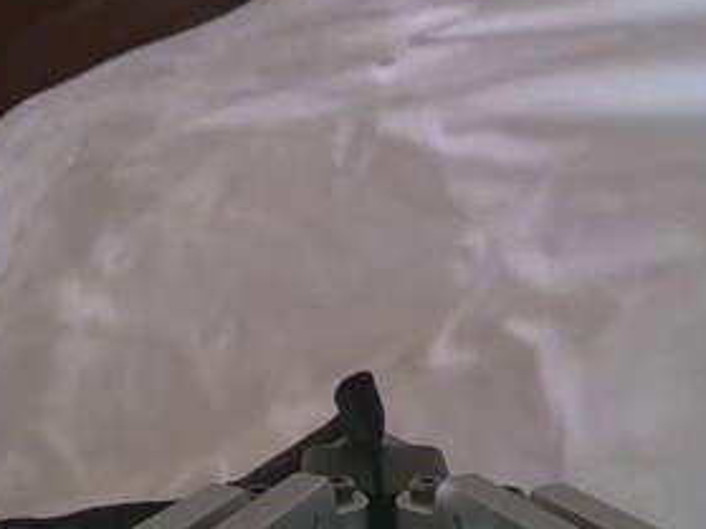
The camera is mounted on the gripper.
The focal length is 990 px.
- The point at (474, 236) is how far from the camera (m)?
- 0.541 m
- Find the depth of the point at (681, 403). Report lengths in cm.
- 34.3 cm
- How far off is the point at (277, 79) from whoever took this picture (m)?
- 0.999 m
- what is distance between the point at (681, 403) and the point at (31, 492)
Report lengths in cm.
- 34.2 cm
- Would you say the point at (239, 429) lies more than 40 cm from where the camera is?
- Yes
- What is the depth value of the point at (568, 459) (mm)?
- 357 mm
